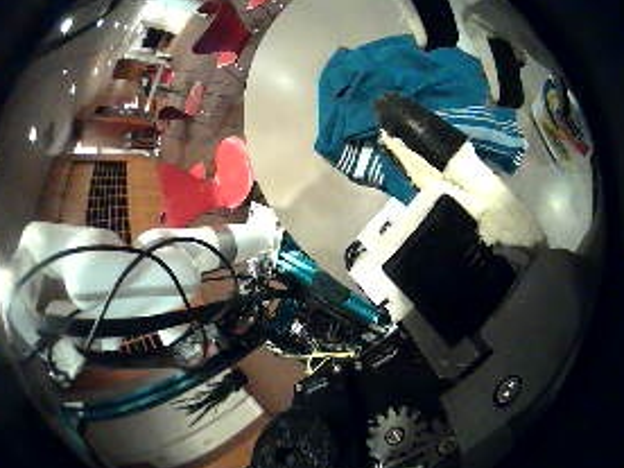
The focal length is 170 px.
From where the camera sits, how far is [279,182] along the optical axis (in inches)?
13.41

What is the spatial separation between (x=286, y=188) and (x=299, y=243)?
0.111 metres

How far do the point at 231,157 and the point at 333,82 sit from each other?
918 millimetres

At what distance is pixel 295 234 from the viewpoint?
0.335 m

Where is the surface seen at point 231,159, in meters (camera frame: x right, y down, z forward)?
(-0.486, -0.460, 0.938)

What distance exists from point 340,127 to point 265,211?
0.302 meters

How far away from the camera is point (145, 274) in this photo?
0.498ft

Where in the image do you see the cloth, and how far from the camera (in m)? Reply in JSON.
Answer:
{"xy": [385, 84], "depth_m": 0.177}

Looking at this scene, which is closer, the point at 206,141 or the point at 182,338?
the point at 182,338

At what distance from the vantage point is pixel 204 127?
5.969 feet

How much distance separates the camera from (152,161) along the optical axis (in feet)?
9.306

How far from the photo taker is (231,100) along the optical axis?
1.476 m

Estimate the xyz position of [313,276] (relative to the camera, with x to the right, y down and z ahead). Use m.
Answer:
(0.004, 0.106, 0.425)

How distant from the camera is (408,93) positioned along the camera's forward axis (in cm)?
17.1

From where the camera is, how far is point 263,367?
2194 millimetres

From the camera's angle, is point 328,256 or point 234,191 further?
point 234,191

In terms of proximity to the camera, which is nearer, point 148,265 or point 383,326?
point 148,265

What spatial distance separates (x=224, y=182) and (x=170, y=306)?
3.260 ft
